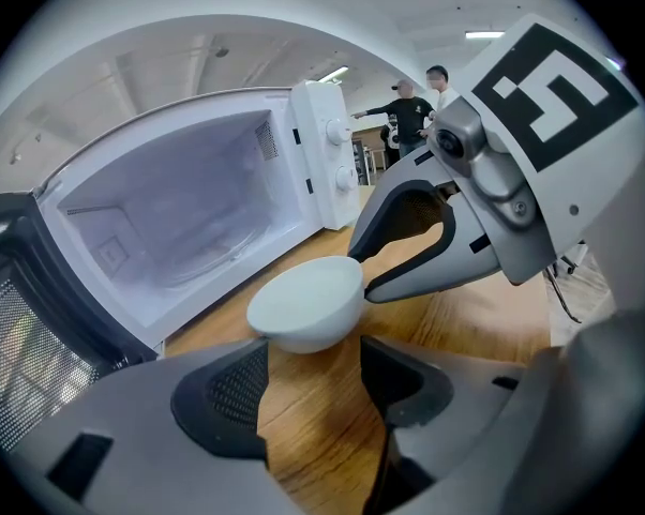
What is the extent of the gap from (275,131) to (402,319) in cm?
28.0

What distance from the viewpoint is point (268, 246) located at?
23.4cm

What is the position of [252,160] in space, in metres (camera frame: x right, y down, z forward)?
(-0.130, -0.185, 0.263)

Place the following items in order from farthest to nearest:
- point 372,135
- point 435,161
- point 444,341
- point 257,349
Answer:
point 372,135
point 444,341
point 435,161
point 257,349

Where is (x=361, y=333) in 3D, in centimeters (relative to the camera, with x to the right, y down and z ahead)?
(3.7, 7.1, 14.0)

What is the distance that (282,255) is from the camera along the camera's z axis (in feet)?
0.928

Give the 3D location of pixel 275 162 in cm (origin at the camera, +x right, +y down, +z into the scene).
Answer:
(-7.1, -15.0, 22.6)

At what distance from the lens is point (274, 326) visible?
8.9 centimetres

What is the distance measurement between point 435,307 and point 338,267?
11.2 cm

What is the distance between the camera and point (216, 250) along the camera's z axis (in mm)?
247

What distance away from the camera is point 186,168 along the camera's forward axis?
11.05 inches

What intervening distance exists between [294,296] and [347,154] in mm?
249

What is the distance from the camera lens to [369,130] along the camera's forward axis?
11.973 feet

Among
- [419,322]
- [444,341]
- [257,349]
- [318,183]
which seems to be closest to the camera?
[257,349]

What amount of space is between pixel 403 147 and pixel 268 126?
89.58 inches

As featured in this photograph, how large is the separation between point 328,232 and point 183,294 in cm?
26.1

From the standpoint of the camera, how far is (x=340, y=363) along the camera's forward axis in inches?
4.79

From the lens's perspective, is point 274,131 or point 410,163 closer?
point 410,163

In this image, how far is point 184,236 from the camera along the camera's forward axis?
0.337m

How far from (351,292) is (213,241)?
307 millimetres

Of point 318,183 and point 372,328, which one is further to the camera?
point 318,183

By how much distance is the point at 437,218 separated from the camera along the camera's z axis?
12.4 centimetres
